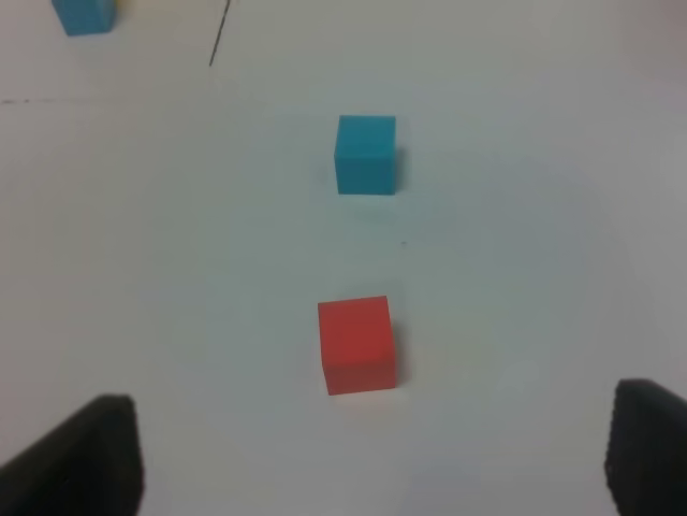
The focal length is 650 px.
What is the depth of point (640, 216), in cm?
45.9
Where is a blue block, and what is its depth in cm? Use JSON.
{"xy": [364, 156], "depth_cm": 44.3}
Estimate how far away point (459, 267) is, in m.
0.437
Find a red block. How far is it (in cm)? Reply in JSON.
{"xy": [357, 344], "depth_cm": 35.6}
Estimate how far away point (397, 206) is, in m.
0.472
